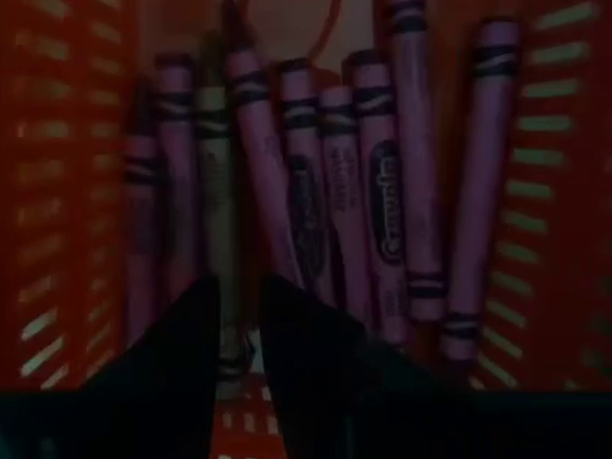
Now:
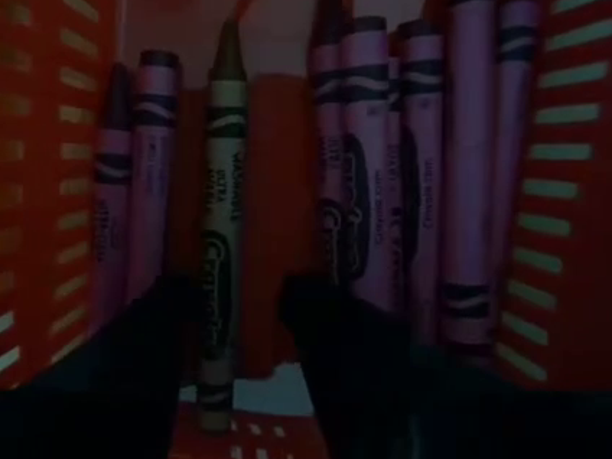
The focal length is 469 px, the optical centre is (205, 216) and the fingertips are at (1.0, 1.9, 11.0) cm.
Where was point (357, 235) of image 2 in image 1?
[315, 239]
